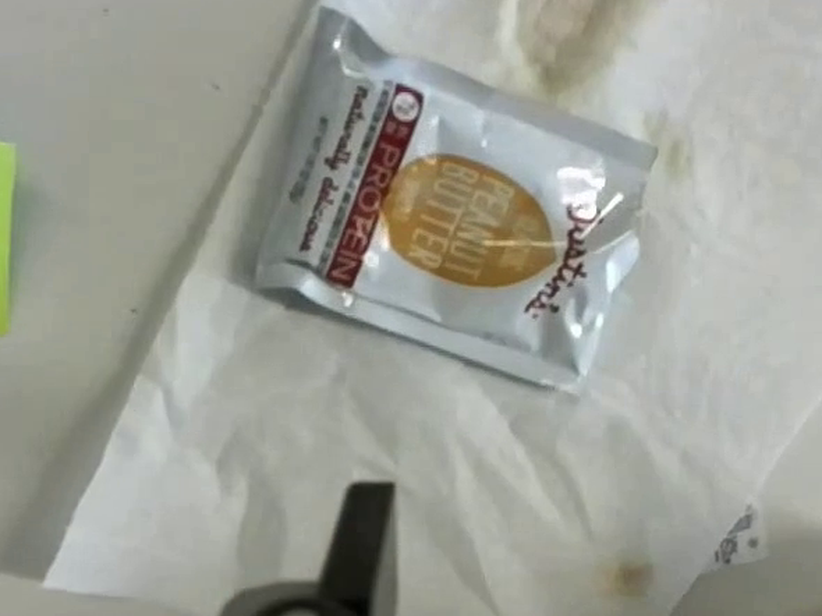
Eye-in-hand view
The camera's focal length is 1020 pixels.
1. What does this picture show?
A silver packet of Justin's peanut butter lies on a crumpled, stained white paper, with a bright green item at the left edge and a dark gripper part at the bottom.
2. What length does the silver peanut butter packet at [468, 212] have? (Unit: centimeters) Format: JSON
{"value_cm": 9.7}
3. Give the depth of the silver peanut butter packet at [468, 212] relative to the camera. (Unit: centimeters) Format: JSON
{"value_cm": 26.6}
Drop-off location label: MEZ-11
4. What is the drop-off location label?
The drop-off location label is MEZ-11.
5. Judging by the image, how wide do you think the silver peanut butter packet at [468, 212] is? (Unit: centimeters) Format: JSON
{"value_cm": 6.8}
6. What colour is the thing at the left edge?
It is bright lime green.
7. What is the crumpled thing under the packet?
A stained white paper sheet
